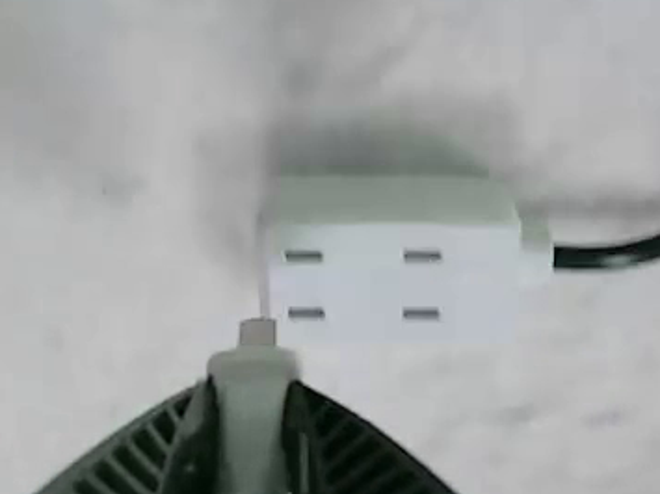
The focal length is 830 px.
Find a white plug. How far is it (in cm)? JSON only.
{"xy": [374, 259], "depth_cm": 16.5}
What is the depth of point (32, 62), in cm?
17.2
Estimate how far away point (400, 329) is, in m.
0.172
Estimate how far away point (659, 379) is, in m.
0.195
